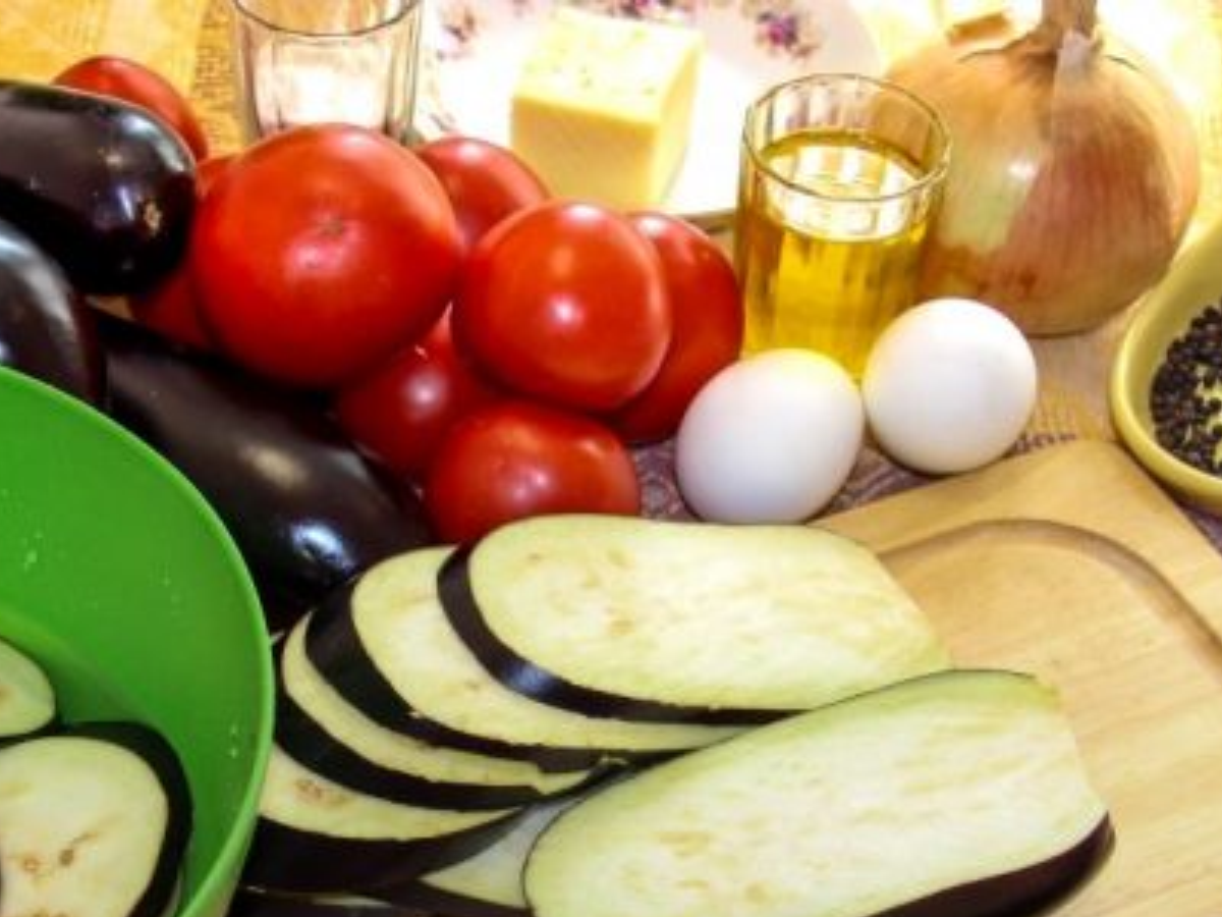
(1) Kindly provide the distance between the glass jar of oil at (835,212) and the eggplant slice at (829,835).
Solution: 0.213 metres
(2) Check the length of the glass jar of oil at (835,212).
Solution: 0.076 metres
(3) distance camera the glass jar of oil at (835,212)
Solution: 0.871 metres
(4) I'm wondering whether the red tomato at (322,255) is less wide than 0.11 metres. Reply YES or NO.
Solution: YES
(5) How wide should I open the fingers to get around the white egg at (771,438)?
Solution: 0.045 metres
